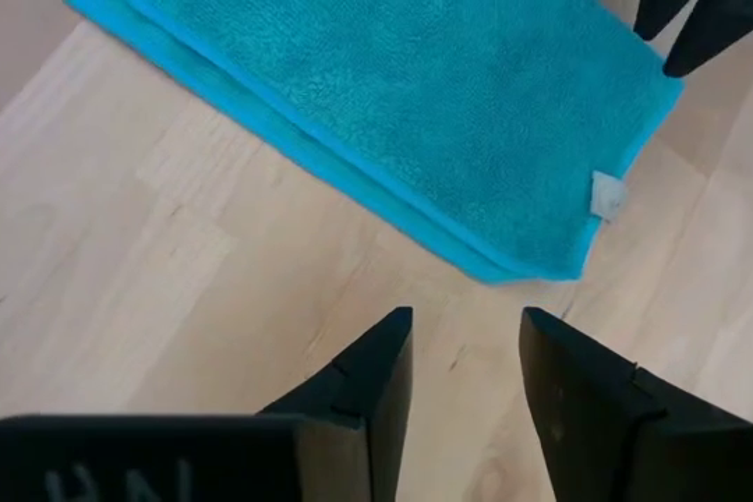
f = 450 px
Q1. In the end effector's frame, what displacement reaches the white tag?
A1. Right by 0.084 m, up by 0.006 m, forward by 0.132 m.

